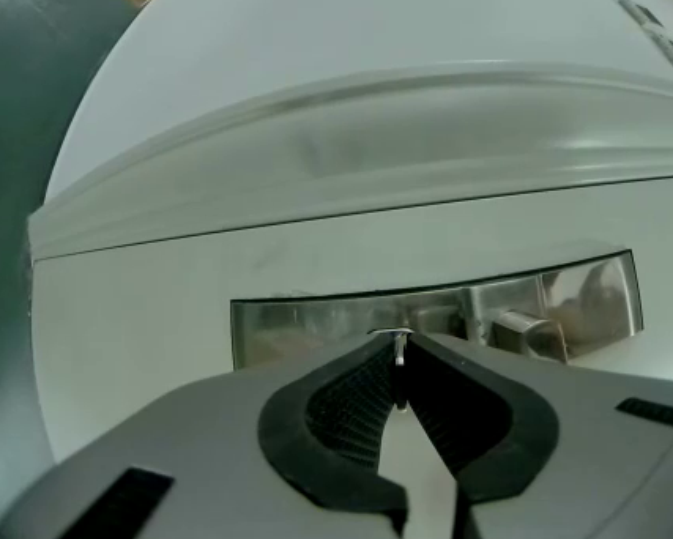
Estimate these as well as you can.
point (432, 79) distance from viewpoint - 13.1cm
distance from camera to point (330, 111) - 15.9cm
z offset point (350, 0) from point (356, 101) - 3.8cm
sensor-to-point (189, 114) distance - 21.0cm
